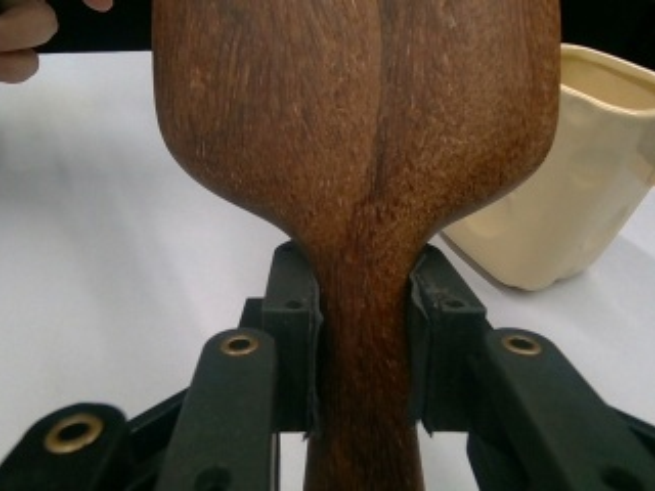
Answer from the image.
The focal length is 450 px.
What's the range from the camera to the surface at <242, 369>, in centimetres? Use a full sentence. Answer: The range from the camera to the surface at <242, 369> is 6 centimetres.
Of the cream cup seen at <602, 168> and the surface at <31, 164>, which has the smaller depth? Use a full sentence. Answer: Of the cream cup seen at <602, 168> and the surface at <31, 164>, the shallower in depth is the cream cup seen at <602, 168>.
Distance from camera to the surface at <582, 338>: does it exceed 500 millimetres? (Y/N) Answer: N
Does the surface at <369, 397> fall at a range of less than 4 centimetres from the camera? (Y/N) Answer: N
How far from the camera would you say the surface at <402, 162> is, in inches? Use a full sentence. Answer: The range from the camera to the surface at <402, 162> is 3 inches.
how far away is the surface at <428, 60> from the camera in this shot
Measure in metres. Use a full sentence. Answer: The surface at <428, 60> appears at a camera distance of 0.08 metres.
